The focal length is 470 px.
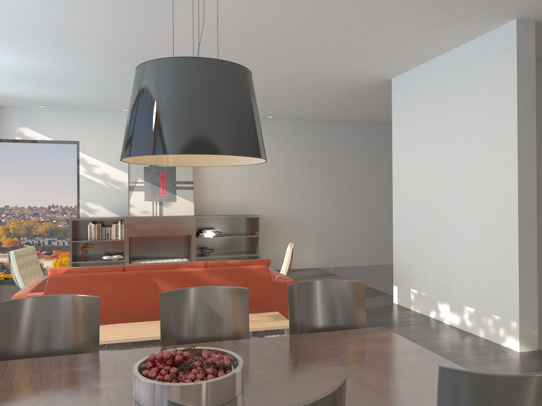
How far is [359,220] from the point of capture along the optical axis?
10.3 metres

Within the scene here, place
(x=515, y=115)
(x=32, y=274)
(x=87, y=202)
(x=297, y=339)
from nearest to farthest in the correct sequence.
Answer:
(x=297, y=339) → (x=515, y=115) → (x=32, y=274) → (x=87, y=202)

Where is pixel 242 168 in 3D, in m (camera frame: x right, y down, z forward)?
(-0.59, -0.62, 9.56)

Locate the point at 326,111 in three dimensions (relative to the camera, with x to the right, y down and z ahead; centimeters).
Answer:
(106, -168, 897)

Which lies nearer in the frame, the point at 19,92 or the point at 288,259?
the point at 288,259

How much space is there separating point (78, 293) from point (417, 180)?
13.7 feet

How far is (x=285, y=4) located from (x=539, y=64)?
11.9 ft

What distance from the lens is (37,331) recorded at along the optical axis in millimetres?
2356

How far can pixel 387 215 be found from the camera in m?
10.5

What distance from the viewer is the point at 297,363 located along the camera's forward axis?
6.92 ft

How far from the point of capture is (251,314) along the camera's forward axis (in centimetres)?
449

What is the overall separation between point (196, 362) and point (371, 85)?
19.4ft

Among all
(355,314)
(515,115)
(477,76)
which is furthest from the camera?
(477,76)

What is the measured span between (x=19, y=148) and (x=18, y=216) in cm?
124

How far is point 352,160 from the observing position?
1023 centimetres

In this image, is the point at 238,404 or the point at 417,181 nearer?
the point at 238,404

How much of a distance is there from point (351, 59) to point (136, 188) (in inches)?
191

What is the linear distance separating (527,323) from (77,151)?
769 cm

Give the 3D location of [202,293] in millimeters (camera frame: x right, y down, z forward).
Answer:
(-379, 529, 2615)

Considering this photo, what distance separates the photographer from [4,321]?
7.42 feet

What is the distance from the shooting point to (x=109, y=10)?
165 inches

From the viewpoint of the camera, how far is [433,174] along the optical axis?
5673 mm

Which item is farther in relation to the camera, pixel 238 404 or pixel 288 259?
pixel 288 259
